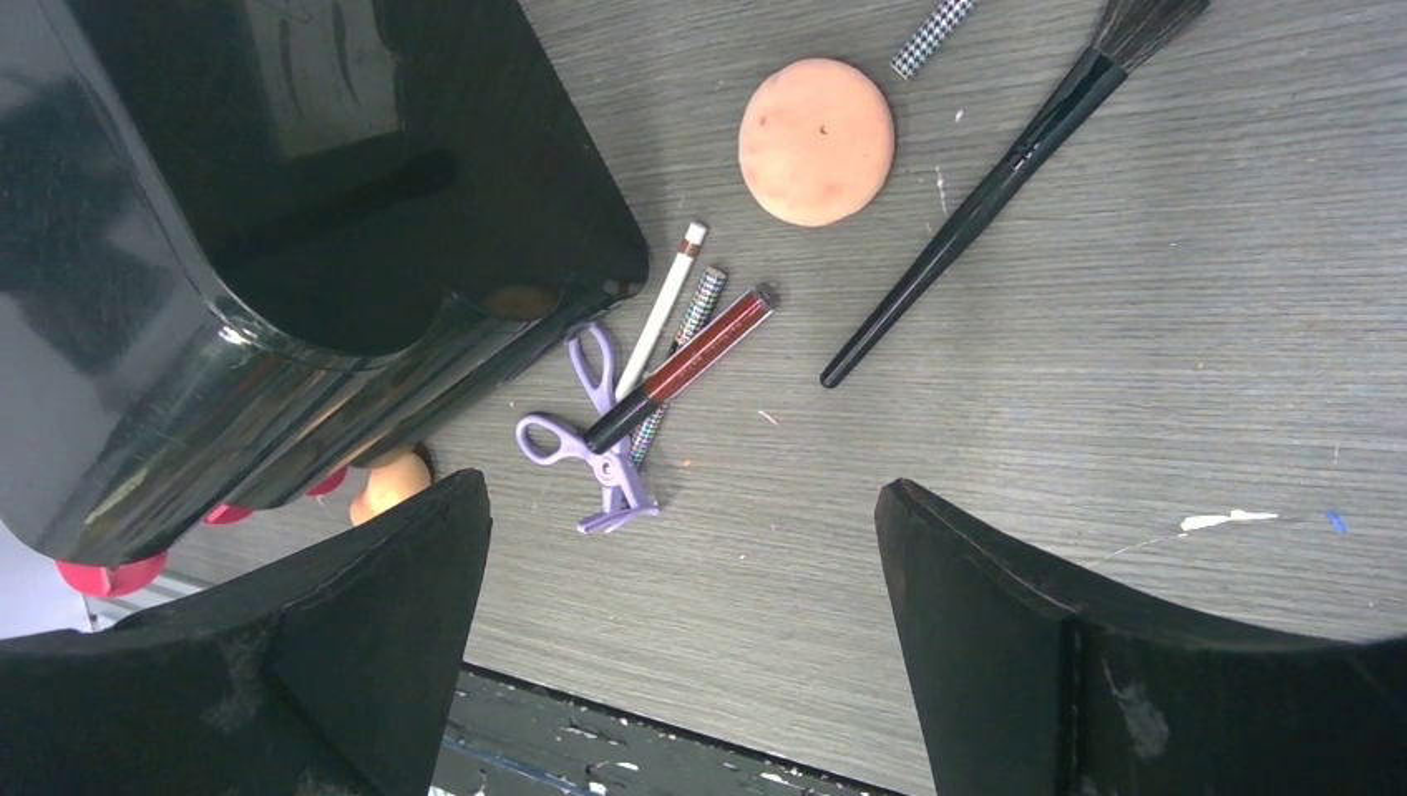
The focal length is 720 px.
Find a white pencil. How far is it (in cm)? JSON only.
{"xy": [696, 232], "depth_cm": 29.8}
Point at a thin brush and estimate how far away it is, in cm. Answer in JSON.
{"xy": [1097, 78], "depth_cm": 22.0}
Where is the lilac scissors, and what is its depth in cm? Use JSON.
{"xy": [628, 504], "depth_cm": 34.4}
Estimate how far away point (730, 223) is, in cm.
29.6
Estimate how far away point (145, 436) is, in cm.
19.2
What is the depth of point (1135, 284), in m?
0.235
